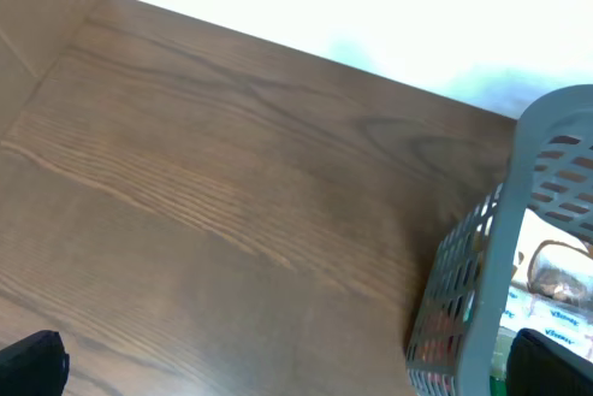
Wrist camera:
- lateral move to align with the basket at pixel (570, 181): 29.8 centimetres right
